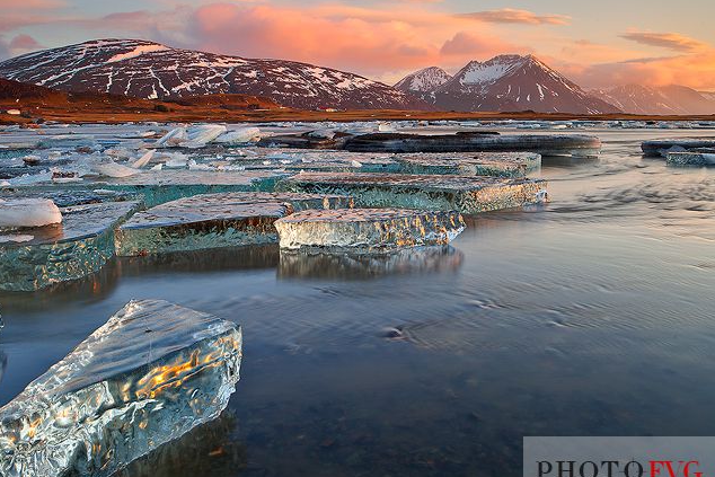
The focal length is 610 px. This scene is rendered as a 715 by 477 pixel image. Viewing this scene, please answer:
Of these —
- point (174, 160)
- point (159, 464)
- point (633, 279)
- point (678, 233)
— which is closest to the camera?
point (159, 464)

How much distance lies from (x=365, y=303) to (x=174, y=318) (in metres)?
1.20

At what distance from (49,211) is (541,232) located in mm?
3907

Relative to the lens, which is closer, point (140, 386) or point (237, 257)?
point (140, 386)

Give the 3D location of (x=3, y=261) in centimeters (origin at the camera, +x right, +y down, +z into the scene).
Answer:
(-212, 13, 358)

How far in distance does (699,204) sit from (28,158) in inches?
415

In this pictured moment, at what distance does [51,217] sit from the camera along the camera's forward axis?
418cm

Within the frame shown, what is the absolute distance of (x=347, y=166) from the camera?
836cm

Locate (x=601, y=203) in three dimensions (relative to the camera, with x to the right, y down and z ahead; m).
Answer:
(2.88, -0.42, 7.26)

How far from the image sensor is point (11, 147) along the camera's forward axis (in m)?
14.2

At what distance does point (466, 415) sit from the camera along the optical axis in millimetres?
1994

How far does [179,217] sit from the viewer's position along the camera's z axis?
4.57 metres

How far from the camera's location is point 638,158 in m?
14.9

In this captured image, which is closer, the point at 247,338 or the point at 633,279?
the point at 247,338

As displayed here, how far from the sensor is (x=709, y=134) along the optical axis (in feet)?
85.8

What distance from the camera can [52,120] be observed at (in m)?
43.7

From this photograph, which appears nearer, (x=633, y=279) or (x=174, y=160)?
(x=633, y=279)

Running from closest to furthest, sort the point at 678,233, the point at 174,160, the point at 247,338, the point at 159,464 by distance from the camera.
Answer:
1. the point at 159,464
2. the point at 247,338
3. the point at 678,233
4. the point at 174,160

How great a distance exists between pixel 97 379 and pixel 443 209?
4.62 meters

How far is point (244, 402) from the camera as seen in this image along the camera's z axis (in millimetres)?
2110

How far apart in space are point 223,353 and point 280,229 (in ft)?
7.85

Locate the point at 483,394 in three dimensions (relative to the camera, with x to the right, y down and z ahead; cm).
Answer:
(44, 54, 214)

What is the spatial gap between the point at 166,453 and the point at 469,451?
0.90 metres
